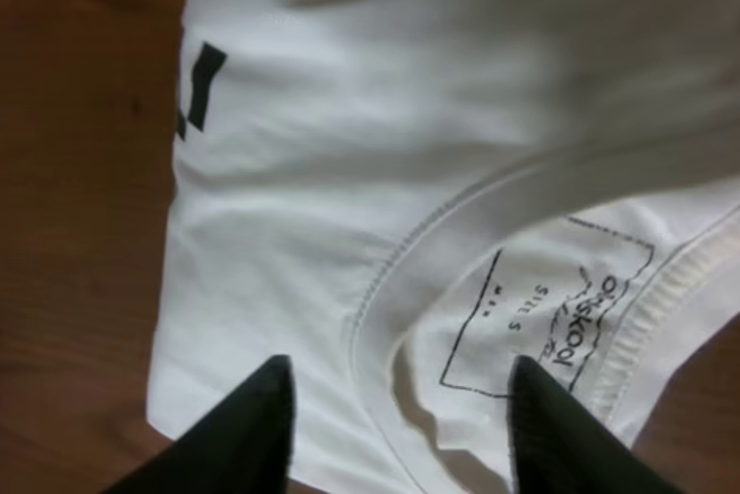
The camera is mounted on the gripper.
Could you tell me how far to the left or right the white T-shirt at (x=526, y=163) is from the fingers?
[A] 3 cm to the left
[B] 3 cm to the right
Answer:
B
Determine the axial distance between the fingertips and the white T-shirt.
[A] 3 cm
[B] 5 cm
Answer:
B
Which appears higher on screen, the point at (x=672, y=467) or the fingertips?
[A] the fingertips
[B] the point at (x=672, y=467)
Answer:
A
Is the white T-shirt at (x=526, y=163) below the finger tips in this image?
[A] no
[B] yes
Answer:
A
